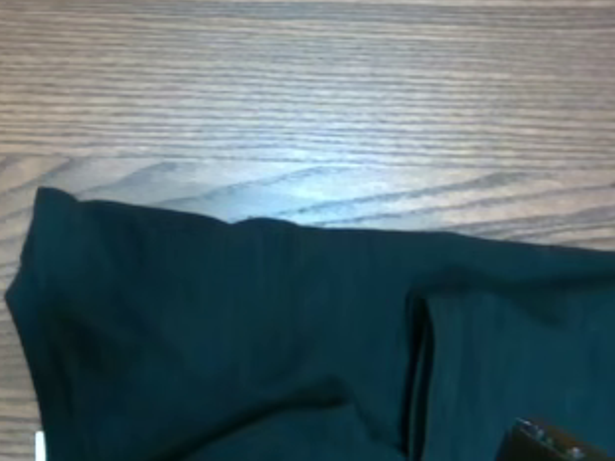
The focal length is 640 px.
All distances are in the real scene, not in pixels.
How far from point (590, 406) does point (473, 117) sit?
15.7cm

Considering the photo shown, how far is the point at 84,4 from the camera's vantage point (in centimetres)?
33.4

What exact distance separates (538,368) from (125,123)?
24.0cm

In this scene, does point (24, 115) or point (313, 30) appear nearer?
point (24, 115)

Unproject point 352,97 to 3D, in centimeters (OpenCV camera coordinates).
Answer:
(2.3, -7.2, 35.7)

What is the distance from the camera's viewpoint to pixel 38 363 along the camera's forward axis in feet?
1.010

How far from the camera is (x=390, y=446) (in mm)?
337

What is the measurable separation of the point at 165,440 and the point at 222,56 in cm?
20.2

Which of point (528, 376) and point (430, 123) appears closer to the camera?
point (528, 376)

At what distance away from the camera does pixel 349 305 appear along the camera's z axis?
341 millimetres

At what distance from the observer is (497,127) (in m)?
0.371

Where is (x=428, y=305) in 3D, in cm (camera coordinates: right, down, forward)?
(5.8, 3.7, 33.4)

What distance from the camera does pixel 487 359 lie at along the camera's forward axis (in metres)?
0.330

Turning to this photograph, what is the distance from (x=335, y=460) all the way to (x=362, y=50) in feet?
0.706

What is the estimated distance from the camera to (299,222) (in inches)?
13.53

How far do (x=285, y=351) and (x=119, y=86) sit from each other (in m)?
0.164

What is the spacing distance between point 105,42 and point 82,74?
0.072 ft

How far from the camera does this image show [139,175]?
330 mm

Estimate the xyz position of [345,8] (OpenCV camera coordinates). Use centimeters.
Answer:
(2.0, -12.3, 36.2)

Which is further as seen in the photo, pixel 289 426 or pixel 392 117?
pixel 392 117

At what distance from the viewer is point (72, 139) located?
325mm
